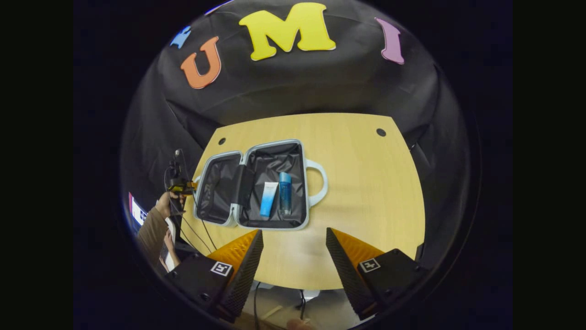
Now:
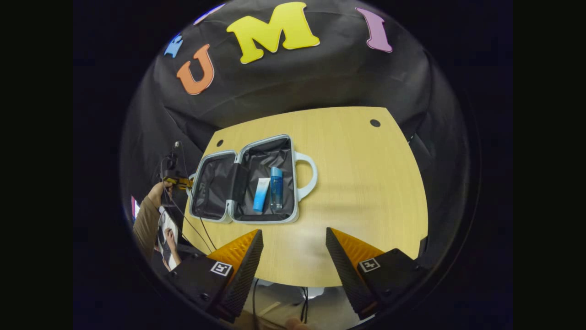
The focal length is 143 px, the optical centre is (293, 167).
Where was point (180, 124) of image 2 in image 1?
[181, 118]
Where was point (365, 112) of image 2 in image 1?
[371, 120]
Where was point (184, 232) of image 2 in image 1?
[183, 232]
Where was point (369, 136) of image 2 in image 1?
[375, 146]
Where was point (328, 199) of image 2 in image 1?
[335, 206]
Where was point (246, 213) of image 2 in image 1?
[252, 218]
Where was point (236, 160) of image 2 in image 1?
[241, 162]
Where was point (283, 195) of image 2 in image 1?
[291, 202]
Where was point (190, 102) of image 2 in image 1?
[193, 96]
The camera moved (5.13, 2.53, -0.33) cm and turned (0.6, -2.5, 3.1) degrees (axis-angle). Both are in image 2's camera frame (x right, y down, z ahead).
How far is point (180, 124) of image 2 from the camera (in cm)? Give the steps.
Same point in image 1: (181, 118)
Lens distortion: too large to triangulate
Estimated depth: about 74.0 cm
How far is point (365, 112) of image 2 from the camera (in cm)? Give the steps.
Same point in image 1: (371, 120)
Lens distortion: too large to triangulate
Estimated depth: about 59.9 cm
